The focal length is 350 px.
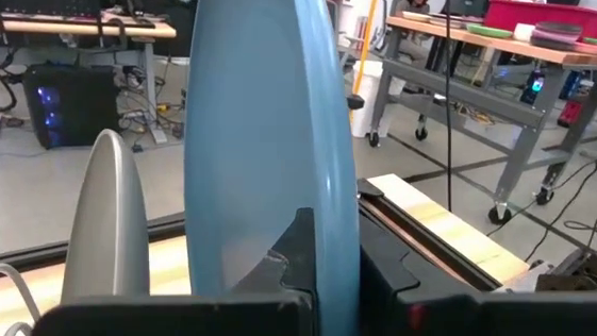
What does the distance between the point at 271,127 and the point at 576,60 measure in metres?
2.26

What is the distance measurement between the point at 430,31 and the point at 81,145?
8.563 feet

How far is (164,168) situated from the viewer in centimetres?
233.2

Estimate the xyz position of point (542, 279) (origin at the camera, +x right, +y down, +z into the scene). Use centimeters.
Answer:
(25.7, 11.7, 36.2)

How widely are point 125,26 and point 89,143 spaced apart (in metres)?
0.87

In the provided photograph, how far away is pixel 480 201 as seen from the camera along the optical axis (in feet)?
8.17

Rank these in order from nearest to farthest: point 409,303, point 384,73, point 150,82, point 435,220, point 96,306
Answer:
point 96,306
point 409,303
point 435,220
point 150,82
point 384,73

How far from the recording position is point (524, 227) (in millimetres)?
2257

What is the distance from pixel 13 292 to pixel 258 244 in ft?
1.27

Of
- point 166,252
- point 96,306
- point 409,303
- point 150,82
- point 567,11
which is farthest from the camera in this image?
point 150,82

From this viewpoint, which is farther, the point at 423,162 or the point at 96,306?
the point at 423,162

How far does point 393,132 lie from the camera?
351.4 cm

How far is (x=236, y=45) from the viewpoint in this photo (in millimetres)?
173

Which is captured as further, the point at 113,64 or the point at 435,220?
the point at 113,64

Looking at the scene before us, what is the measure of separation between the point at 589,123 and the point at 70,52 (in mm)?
3521

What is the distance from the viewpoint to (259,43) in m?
0.16

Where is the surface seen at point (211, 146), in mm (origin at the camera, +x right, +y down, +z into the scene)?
(-52, -13, 203)

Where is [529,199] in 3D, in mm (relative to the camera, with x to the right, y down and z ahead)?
(1704, 232, 2531)

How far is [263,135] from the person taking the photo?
0.16m

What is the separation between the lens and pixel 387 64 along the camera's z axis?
2.96m

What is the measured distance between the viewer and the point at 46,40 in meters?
2.04

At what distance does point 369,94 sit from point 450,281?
126.20 inches

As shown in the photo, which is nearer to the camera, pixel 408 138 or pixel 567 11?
pixel 567 11
